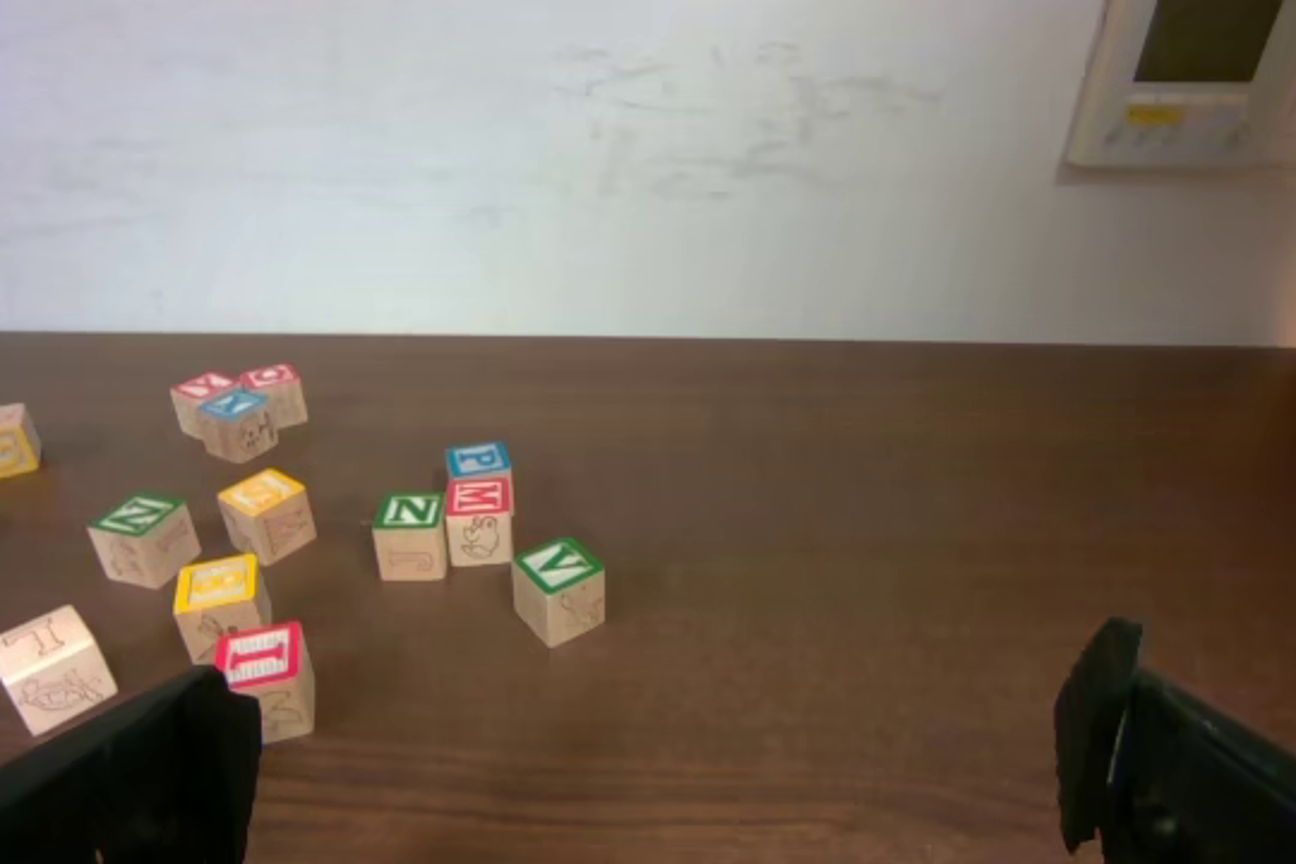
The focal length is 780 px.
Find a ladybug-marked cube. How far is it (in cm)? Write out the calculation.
Pixel: (140, 536)
Edge pixels: (126, 500), (166, 581)
Span in the image = sqrt((166 - 126)^2 + (581 - 500)^2) = 90 px
Physical span ≈ 4.3 cm
Depth = focal length * physical span / span in the image = 780 * 4.3 / 90 = 37.3 cm
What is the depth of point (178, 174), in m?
0.566
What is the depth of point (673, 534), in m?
0.405
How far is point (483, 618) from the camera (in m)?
0.348
